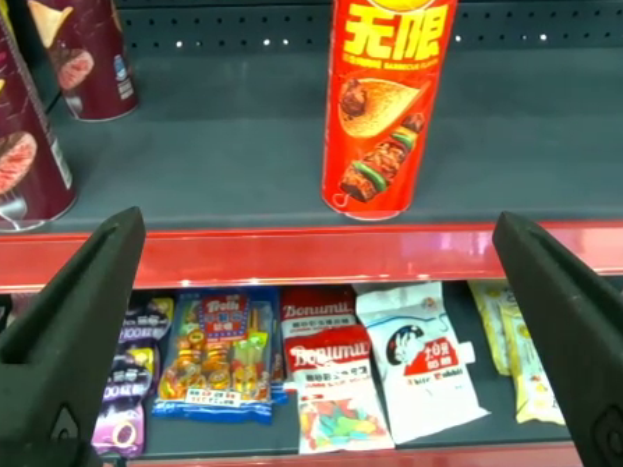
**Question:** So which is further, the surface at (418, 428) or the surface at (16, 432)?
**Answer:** the surface at (418, 428)

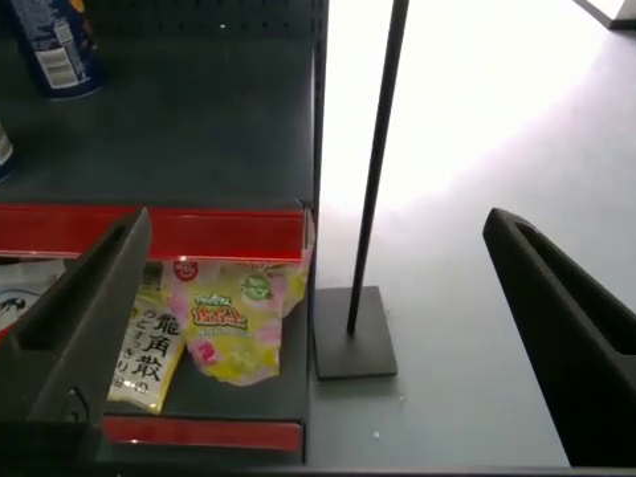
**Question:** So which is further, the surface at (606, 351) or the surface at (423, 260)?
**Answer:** the surface at (423, 260)

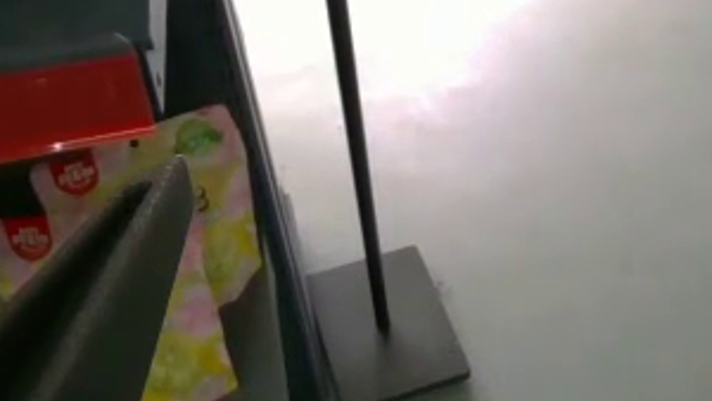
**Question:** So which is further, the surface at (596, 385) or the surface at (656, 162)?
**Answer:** the surface at (656, 162)

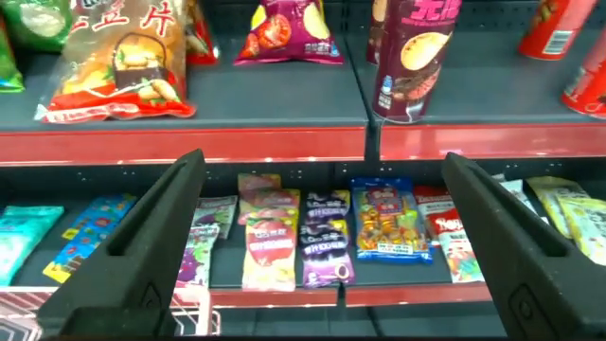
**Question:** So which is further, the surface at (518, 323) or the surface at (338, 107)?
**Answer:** the surface at (338, 107)

